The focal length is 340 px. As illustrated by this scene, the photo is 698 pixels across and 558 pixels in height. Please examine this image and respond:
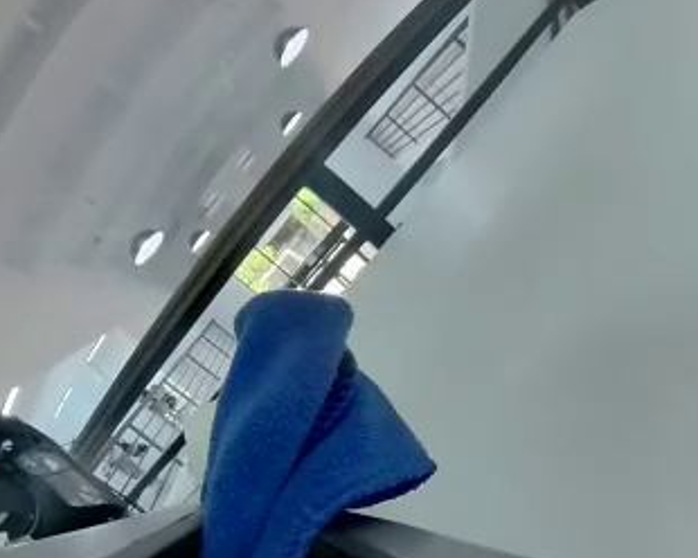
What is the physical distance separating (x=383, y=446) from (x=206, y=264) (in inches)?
27.83

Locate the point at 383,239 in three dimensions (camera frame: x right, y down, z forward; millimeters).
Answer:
(74, -83, 748)

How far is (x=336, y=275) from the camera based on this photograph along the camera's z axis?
0.770 m

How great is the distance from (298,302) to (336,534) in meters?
0.068

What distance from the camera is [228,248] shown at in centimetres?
71.5

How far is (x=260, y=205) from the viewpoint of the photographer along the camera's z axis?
71.3cm

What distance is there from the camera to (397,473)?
0.087 meters

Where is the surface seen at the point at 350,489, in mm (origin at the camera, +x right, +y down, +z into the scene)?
(3, 55, 81)

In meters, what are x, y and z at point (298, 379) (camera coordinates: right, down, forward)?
(-0.014, 0.028, 0.093)

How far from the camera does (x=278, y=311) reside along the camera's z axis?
0.105 metres

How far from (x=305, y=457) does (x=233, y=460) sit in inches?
0.80

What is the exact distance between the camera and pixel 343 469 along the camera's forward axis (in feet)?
0.276

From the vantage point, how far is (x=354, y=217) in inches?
28.85

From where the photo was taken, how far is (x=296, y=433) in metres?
0.086

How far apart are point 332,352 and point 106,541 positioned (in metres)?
0.081

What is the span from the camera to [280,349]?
98 mm
